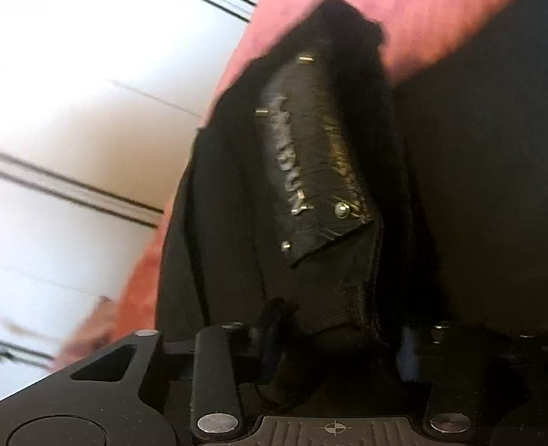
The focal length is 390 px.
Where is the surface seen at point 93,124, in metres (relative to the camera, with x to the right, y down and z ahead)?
(-0.627, -0.325, 1.228)

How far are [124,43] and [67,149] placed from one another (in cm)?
40.1

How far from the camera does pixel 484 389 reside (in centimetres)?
6.1

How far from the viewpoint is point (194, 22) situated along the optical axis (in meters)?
1.20

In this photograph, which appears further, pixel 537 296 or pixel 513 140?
pixel 513 140

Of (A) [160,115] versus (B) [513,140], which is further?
(A) [160,115]

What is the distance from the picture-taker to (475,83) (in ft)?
0.48

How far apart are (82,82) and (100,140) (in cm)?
20.8

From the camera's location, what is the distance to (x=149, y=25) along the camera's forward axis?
3.797ft

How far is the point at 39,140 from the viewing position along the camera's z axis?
1180 millimetres

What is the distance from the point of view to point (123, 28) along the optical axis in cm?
113.3

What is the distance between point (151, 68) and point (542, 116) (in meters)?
1.31

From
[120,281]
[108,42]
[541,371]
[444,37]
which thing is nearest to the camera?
[541,371]

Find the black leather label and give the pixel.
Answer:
(312,160)

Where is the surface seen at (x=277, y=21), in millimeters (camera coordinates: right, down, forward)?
(-3, -242, 437)

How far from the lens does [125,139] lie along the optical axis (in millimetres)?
1285

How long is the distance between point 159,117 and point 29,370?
1.23 meters

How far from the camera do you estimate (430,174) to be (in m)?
0.15
